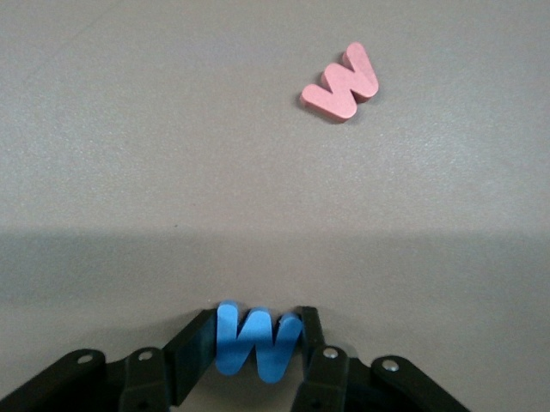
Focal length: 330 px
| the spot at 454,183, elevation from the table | 0.0 centimeters |
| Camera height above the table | 15.3 centimeters |
